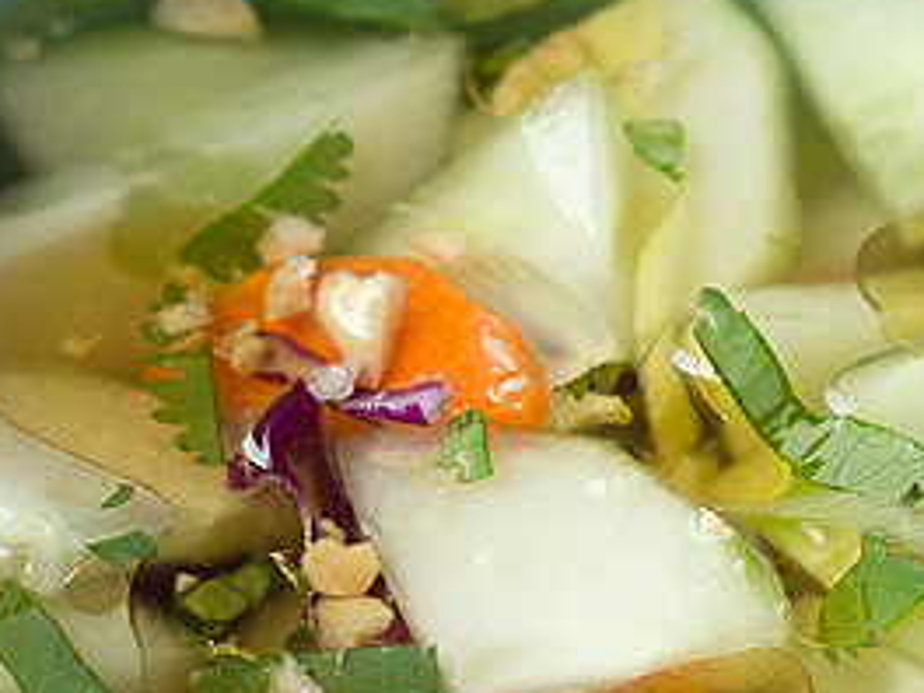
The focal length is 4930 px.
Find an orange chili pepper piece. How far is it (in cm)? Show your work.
Position in the image: (414, 351)
Endpoints: (215, 313), (540, 365)
Span in pixels = sqrt((540 - 215)^2 + (365 - 313)^2) = 329 px
Actual span ≈ 2.0 cm
Distance from the camera = focal length * actual span / span in pixels = 4930 * 2.0 / 329 = 30.0 cm
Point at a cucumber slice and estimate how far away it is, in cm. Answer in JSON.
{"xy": [232, 103], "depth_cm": 32.4}
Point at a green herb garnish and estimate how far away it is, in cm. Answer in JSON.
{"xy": [810, 432], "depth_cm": 30.1}
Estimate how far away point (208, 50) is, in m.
0.33
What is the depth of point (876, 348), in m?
0.31
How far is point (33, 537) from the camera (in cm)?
29.6
